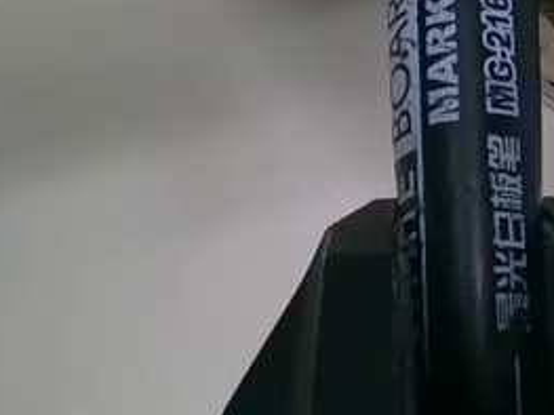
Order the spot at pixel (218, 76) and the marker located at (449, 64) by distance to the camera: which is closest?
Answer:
marker located at (449, 64)
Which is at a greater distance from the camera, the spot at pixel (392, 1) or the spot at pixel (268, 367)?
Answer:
spot at pixel (392, 1)
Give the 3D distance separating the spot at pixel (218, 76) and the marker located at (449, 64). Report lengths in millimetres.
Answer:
92
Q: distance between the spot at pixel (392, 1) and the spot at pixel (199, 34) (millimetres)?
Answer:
85
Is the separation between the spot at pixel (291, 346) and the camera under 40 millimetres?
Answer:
Nope.
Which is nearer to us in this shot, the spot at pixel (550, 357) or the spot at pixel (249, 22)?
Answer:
spot at pixel (550, 357)
